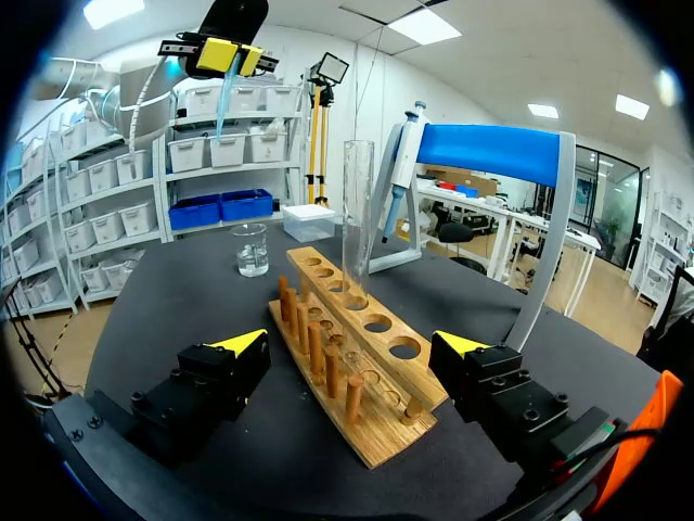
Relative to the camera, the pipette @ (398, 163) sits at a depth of 12 in.
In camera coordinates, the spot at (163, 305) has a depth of 11 in.
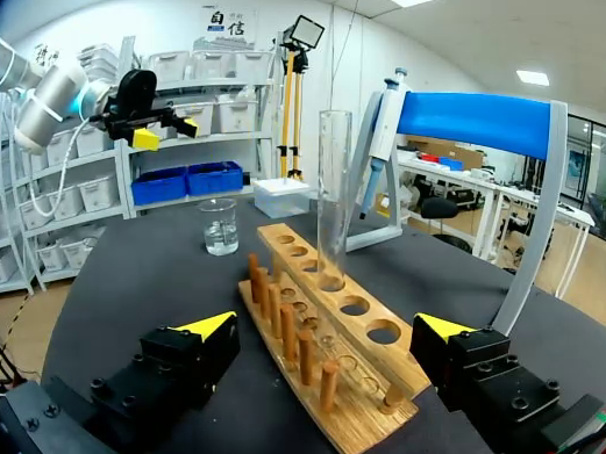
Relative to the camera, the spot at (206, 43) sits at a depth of 66 in.
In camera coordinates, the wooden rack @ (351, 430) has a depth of 5 in.
